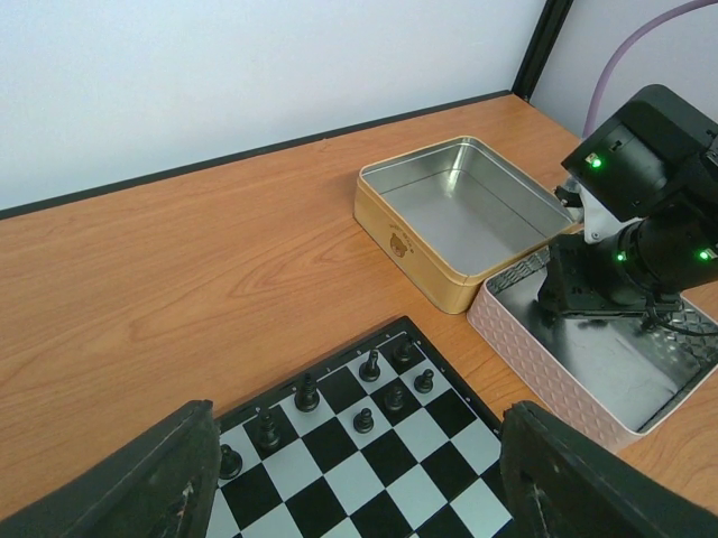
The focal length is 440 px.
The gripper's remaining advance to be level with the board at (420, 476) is 15.1 centimetres.
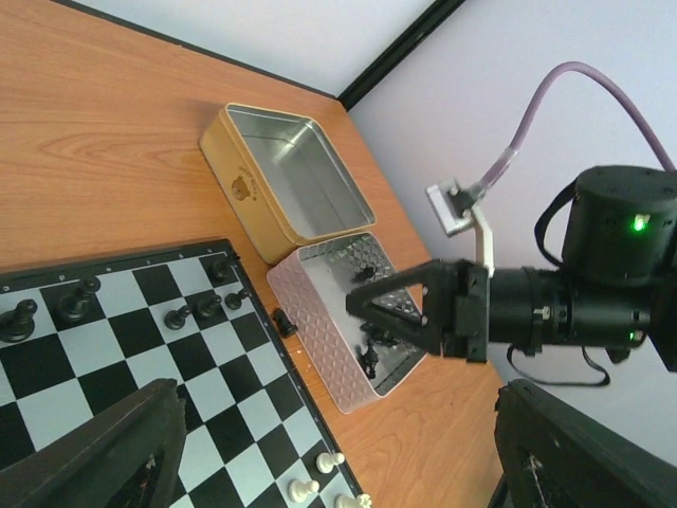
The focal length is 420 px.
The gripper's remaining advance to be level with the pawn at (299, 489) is 13.6 centimetres.
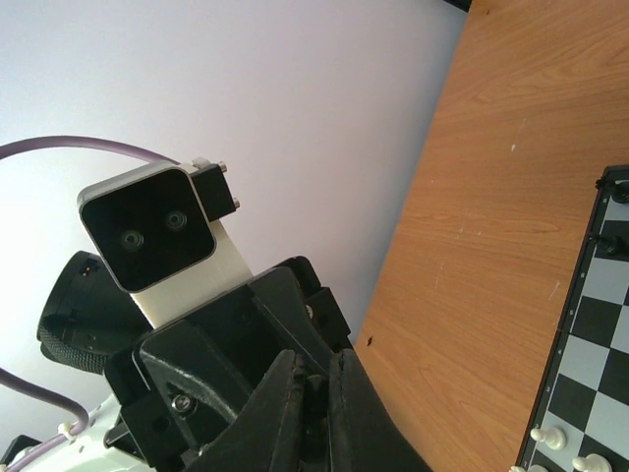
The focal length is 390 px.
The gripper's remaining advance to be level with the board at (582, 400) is 12.5 centimetres.
